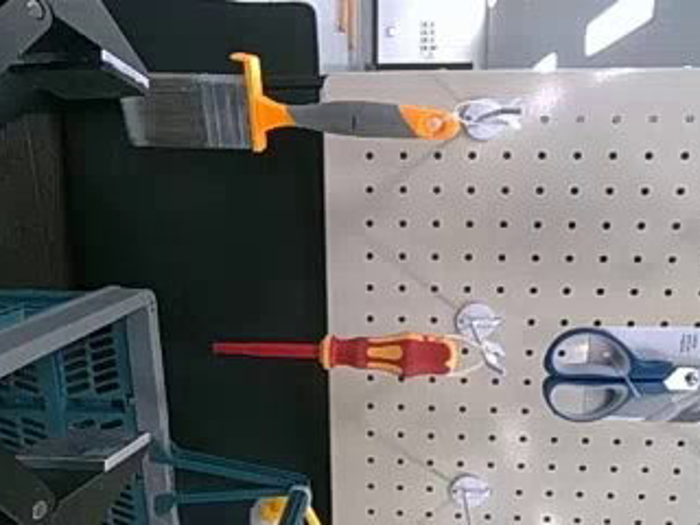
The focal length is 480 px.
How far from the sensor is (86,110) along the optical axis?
0.460 meters

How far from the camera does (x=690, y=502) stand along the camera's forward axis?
1.408ft

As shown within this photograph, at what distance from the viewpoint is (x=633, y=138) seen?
14.78 inches

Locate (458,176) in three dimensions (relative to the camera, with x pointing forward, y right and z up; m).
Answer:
(0.401, 0.093, 0.074)

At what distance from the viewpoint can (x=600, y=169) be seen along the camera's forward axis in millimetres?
383

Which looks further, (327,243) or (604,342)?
(327,243)

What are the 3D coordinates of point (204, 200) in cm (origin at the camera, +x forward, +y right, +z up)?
(45.8, -13.7, 5.9)

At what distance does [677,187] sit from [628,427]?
0.222 metres

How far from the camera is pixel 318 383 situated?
48.1cm

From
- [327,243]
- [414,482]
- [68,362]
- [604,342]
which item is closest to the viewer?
[604,342]

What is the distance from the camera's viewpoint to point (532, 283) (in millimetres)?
409

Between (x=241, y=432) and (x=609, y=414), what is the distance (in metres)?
0.350

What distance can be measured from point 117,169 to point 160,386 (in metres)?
0.224

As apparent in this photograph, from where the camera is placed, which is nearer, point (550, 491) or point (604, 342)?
point (604, 342)

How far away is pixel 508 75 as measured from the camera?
379 mm

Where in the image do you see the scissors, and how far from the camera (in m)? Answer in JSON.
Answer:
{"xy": [617, 372], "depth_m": 0.328}

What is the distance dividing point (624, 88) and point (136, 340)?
0.423 metres

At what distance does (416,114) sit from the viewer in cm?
31.6
